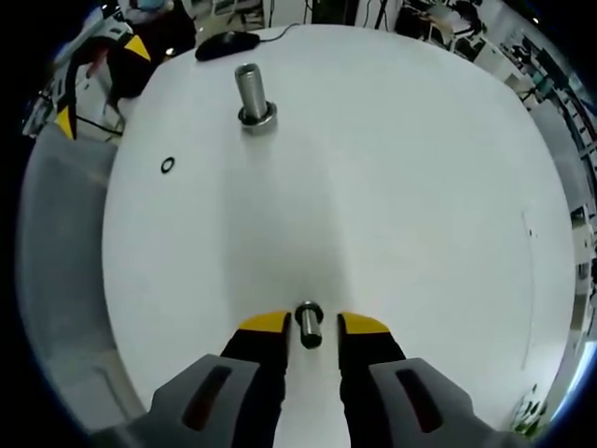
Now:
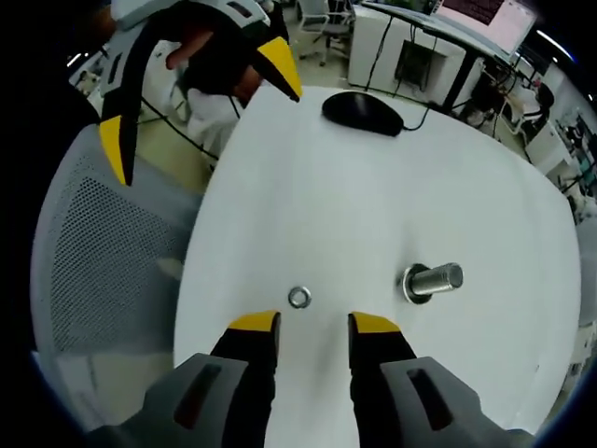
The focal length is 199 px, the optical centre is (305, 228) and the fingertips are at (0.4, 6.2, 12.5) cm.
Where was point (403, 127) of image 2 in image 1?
[260, 40]
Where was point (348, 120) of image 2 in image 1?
[215, 54]
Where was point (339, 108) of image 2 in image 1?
[209, 49]
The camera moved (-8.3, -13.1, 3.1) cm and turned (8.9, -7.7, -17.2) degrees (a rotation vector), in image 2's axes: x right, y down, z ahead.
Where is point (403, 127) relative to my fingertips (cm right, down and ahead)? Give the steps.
Match in image 1: (260, 40)
Lens distortion: too large to triangulate
Depth by eye ≈ 22.6 cm
Right of the camera ≈ 13.6 cm
Down from the camera ≈ -14.1 cm
From the fingertips = (right, down, depth) − fingertips = (13.6, -14.1, 22.6) − (0.4, 6.2, 12.5) = (13.2, -20.3, 10.1) cm
Between the fingers? no
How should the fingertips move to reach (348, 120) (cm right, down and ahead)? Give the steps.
Match in image 1: (215, 54)
Lens distortion: too large to triangulate
Depth by eye ≈ 22.0 cm
Right of the camera ≈ 5.4 cm
Down from the camera ≈ -13.6 cm
From the fingertips = (right, down, depth) − fingertips = (5.4, -13.6, 22.0) − (0.4, 6.2, 12.5) = (5.0, -19.8, 9.5) cm
Between the fingers? no
